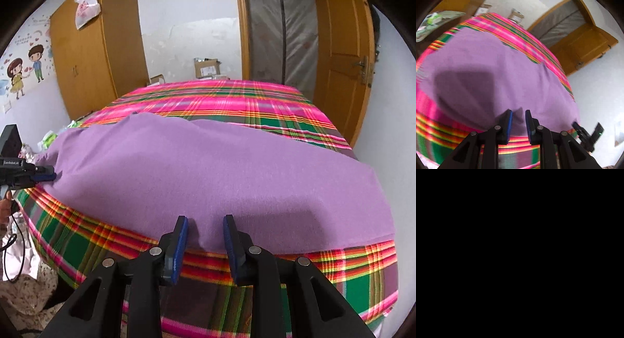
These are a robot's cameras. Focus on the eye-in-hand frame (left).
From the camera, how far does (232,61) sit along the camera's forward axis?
1.147m

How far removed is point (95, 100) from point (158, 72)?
2.262 feet

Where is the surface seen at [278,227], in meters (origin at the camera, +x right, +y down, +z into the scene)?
(0.058, 0.040, 0.117)

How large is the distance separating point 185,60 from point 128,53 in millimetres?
549

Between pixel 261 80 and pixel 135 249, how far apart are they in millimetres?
1859

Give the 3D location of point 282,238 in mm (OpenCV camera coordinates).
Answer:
(60, 48, 112)

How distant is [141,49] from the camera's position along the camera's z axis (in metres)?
1.108

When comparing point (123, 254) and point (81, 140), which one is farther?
point (81, 140)

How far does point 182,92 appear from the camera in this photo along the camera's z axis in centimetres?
47.8

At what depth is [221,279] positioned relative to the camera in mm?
100

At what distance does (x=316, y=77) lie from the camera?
1.195m

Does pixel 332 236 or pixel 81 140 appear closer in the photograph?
pixel 332 236

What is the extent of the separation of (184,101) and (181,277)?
405mm

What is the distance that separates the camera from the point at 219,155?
0.174 metres

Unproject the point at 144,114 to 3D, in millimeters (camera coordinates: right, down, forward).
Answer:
(-117, -118, 266)

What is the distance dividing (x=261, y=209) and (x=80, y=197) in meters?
0.205

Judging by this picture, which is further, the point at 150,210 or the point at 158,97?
the point at 158,97

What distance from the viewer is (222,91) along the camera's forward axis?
457 millimetres

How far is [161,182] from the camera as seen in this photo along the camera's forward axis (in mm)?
156

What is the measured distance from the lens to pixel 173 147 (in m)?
0.189

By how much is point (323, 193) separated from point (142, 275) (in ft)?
0.532

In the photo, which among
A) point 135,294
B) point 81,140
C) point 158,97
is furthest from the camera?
point 158,97

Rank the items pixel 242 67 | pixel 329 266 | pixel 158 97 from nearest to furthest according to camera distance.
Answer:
pixel 329 266 → pixel 158 97 → pixel 242 67
